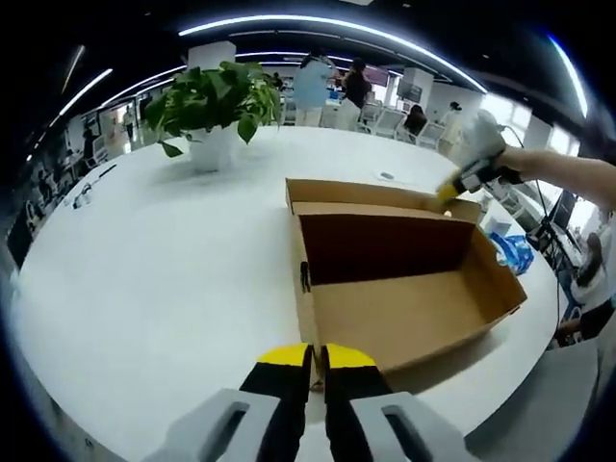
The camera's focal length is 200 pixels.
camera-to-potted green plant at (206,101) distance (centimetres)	27.8
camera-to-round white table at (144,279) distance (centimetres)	21.5
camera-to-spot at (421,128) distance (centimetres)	226.5
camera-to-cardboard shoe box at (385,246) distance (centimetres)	24.4
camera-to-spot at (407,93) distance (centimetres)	245.5
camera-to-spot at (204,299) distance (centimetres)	21.6
